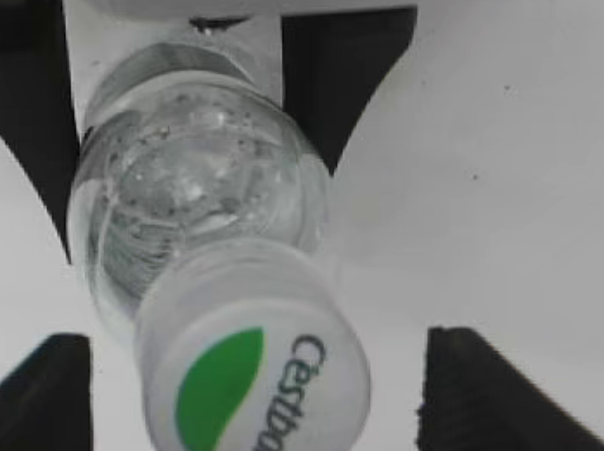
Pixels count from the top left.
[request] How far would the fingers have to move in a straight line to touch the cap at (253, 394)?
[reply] 1.0 cm
